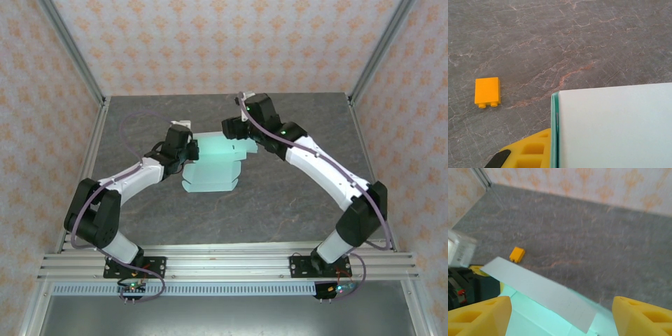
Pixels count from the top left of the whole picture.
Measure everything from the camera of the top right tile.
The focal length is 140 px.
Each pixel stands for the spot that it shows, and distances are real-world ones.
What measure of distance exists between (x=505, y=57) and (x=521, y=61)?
0.03 metres

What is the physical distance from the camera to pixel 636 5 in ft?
1.21

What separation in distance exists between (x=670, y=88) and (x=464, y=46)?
285 millimetres

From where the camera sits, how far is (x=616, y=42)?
301mm

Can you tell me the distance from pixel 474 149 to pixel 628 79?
0.922 ft

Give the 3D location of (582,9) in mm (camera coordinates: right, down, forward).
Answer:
(57, -180, 326)

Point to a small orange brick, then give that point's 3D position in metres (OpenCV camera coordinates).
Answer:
(487,92), at (-0.102, 0.011, 0.198)

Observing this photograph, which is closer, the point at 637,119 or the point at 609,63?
the point at 637,119

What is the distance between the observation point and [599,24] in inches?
12.40

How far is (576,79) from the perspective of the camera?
0.25 metres

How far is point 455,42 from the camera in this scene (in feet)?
0.78

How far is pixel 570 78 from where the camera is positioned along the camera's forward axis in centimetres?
24.7

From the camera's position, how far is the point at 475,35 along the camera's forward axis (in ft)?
0.82

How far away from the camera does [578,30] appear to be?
0.975 feet

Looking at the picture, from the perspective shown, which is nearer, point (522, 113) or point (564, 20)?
point (522, 113)

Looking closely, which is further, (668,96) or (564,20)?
(564,20)

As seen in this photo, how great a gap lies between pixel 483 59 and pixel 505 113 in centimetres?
10.4

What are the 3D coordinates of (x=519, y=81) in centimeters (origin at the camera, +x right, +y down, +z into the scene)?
(-6.4, -0.4, 22.9)
